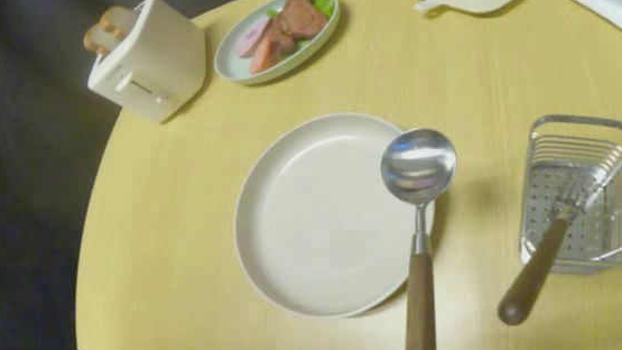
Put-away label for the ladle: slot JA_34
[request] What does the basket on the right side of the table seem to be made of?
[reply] Shiny metal
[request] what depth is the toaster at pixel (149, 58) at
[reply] 48.7 centimetres
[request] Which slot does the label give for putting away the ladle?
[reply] The label says the ladle goes in slot JA_34.
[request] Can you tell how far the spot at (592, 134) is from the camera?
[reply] 26.3 centimetres
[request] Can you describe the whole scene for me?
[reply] A light yellow table is seen from above, with an empty round plate near the middle and a ladle with a brown handle over its edge. A toaster holding bread and a dish of food sit toward the upper left, while a basket with another brown-handled utensil is on the right. The area beyond the table on the left is dark.
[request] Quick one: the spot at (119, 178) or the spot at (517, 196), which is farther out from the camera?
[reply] the spot at (119, 178)
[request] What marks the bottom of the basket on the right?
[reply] Rows of small holes
